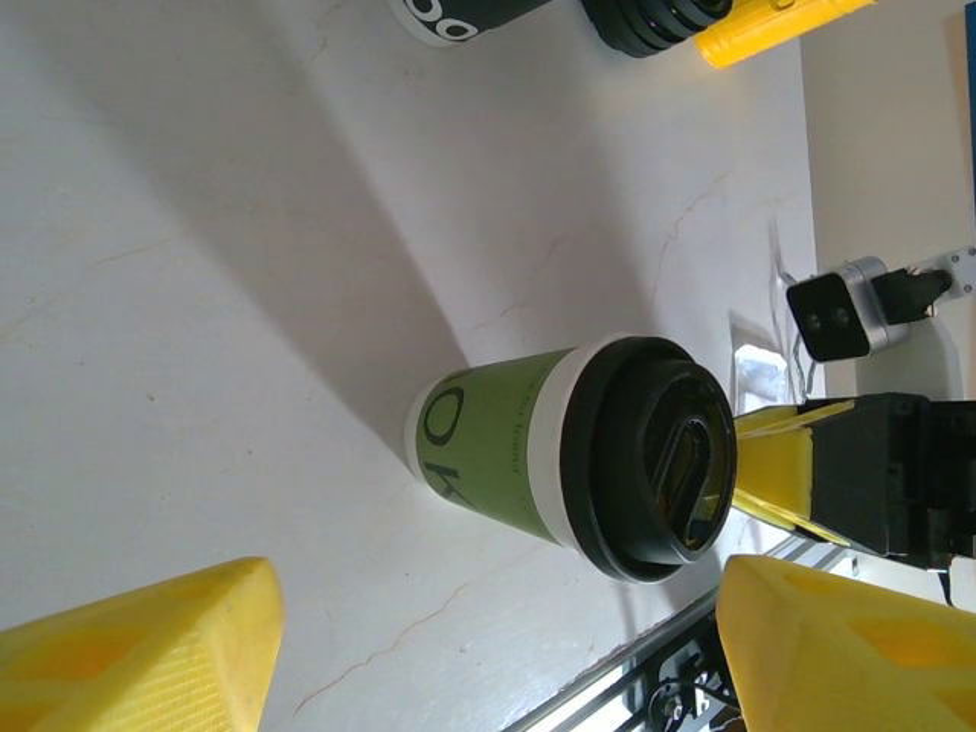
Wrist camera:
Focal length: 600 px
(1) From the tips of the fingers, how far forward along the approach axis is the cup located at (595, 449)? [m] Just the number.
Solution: 0.097
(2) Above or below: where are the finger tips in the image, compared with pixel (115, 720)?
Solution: above
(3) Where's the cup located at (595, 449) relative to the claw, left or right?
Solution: right
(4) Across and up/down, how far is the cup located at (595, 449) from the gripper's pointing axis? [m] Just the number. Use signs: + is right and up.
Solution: 0.033, -0.038
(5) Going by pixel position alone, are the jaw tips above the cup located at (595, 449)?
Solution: no
